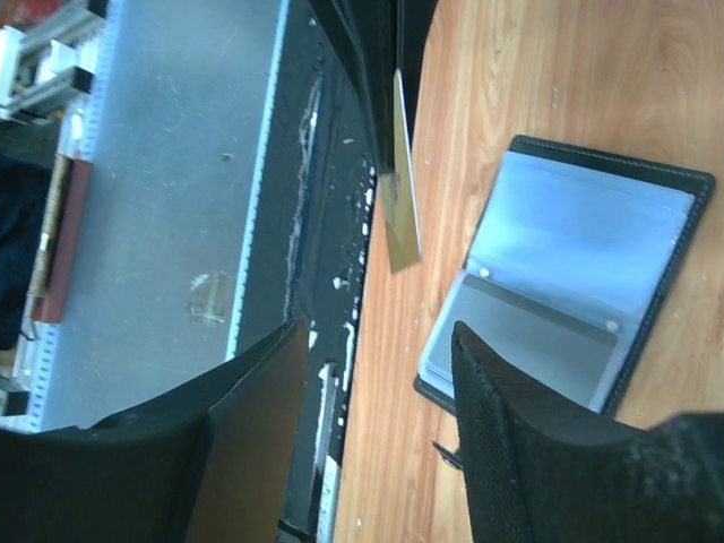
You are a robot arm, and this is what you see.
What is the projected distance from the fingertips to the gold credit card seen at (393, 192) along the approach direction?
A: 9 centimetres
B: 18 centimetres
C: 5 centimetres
C
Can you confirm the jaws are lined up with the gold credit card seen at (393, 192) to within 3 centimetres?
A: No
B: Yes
B
